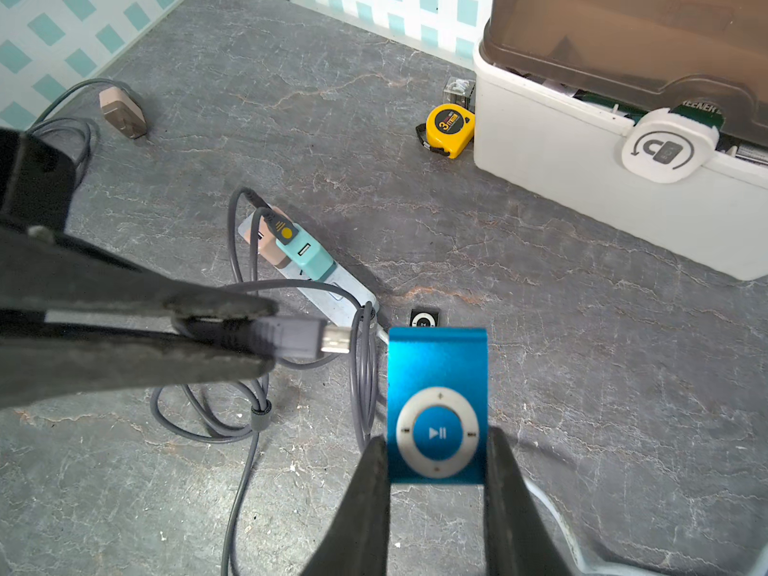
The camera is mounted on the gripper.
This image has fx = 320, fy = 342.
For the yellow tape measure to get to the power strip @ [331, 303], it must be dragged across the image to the left.
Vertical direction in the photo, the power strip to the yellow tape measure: up.
